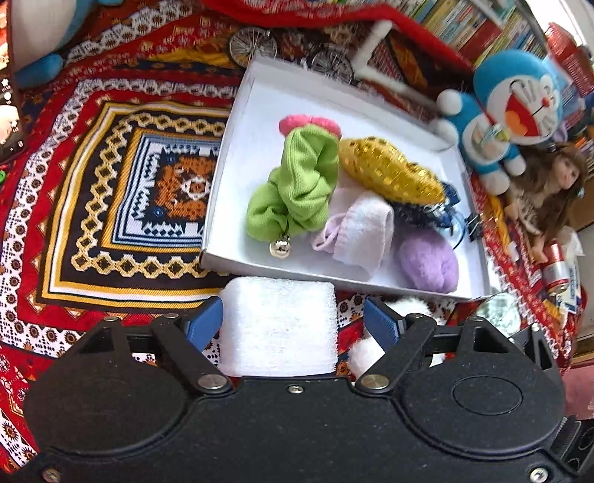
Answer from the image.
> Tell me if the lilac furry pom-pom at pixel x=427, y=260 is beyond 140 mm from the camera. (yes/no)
Yes
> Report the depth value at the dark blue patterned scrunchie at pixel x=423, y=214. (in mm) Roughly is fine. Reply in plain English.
It's 225 mm away.
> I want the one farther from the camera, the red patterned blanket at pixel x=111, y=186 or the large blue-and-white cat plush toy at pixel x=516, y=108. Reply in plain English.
The large blue-and-white cat plush toy, it's more distant.
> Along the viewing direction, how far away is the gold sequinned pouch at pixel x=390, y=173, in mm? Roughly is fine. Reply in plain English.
Looks like 186 mm.
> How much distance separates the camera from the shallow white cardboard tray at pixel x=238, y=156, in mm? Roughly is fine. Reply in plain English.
Maybe 226 mm.
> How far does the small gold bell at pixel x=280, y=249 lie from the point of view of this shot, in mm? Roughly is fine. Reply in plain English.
The small gold bell at pixel x=280, y=249 sits about 181 mm away.
